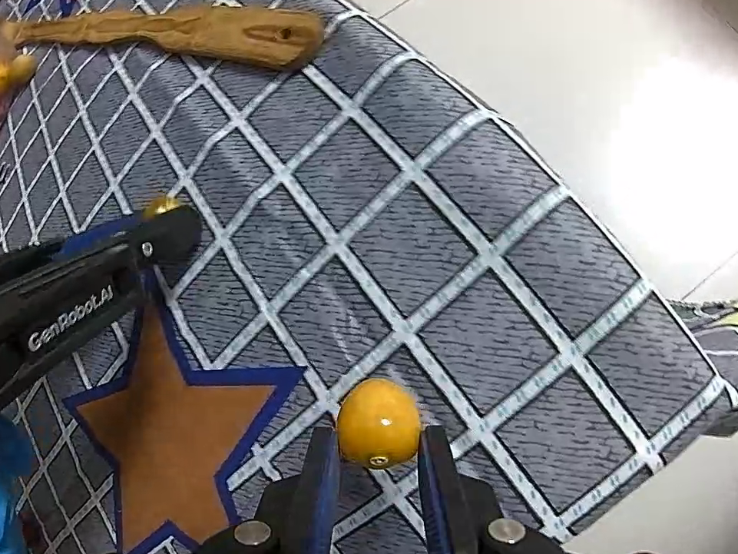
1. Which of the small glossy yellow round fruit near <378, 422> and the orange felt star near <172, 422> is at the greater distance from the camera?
The orange felt star
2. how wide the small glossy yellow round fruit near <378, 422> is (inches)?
Around 0.9 in
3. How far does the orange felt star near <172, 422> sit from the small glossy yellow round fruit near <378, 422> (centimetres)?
Around 12.9 cm
